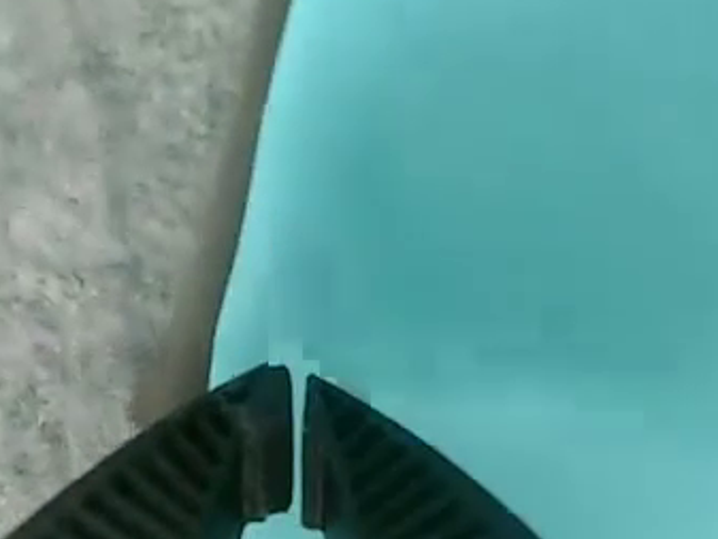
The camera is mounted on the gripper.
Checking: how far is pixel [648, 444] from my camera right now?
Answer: 15.8 cm.
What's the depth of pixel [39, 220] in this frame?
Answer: 14.6 cm.
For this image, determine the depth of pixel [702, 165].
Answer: 12.9 cm.
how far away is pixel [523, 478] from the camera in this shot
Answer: 15.7 cm.
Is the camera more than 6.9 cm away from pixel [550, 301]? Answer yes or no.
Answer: Yes.
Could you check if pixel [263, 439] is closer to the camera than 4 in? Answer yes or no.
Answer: No.
